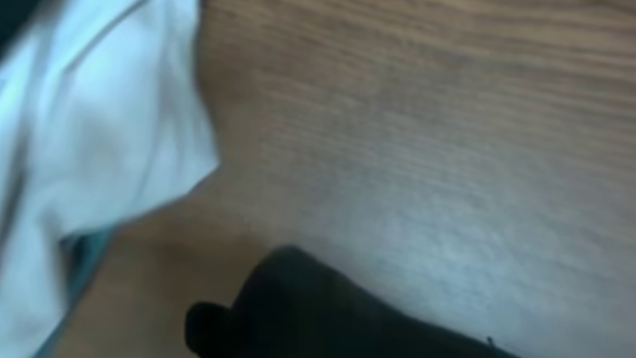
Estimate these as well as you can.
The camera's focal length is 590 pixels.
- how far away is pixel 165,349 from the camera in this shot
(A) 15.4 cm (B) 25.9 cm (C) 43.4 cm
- (B)
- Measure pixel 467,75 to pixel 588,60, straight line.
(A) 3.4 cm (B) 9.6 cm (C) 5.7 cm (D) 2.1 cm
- (C)
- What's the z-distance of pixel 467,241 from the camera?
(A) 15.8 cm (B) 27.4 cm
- (B)
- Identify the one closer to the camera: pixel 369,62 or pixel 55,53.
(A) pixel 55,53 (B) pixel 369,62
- (A)
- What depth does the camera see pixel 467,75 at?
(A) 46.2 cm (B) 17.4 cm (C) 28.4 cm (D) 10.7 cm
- (C)
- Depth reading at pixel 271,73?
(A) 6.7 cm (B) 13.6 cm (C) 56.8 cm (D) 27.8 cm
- (D)
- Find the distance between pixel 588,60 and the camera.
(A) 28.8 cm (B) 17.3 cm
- (A)
